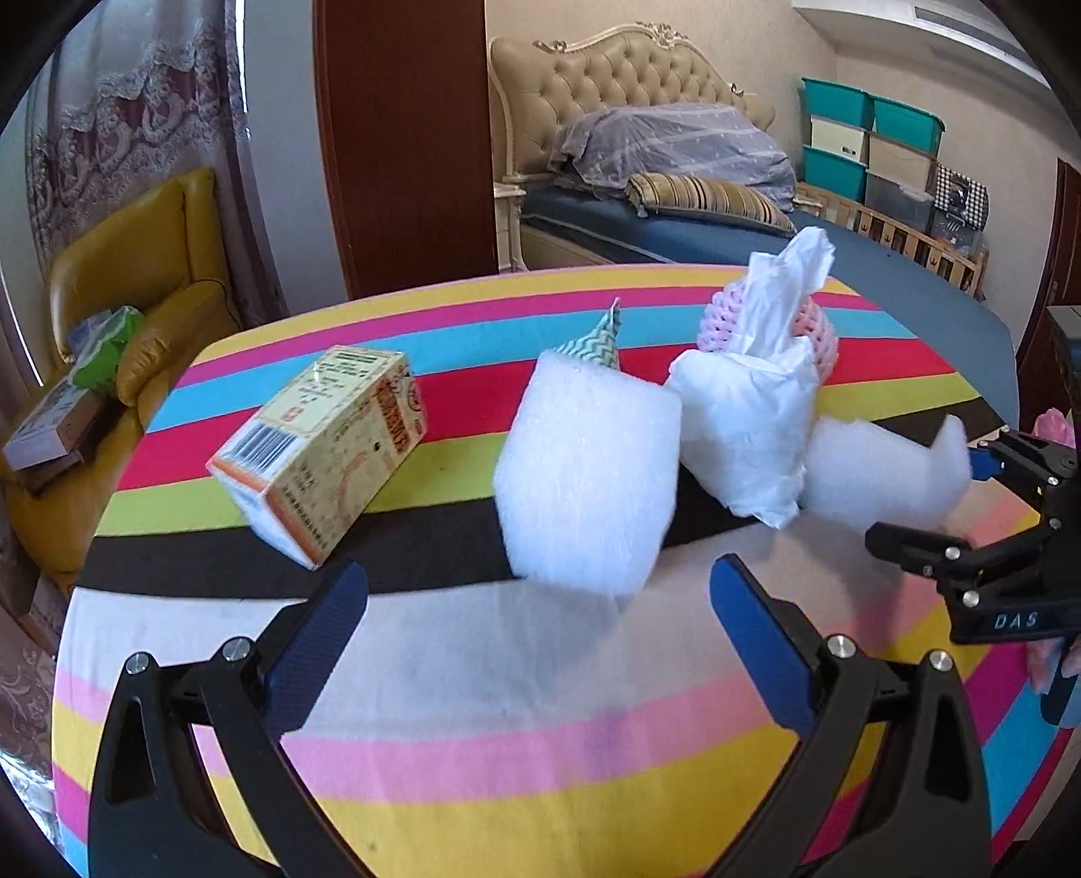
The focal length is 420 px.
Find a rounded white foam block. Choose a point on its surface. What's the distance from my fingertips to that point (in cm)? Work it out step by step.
Where the fingertips would meet: pixel (540, 551), depth ≈ 13.1 cm
Rounded white foam block: pixel (587, 467), depth ≈ 12.0 cm
Forward = object depth - fingertip depth = 12.0 - 13.1 = -1.1 cm
Right of the fingertips ≈ 1.4 cm
Down from the fingertips ≈ -2.8 cm
Distance = √(forward² + right² + down²) = √((-1.1)² + 1.4² + (-2.8)²) = 3.3 cm
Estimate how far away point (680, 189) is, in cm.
108.3
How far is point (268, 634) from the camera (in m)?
0.069
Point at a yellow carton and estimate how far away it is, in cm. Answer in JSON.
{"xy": [305, 465], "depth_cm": 14.9}
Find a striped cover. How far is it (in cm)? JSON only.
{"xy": [655, 193], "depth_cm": 110.3}
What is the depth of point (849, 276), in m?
0.873
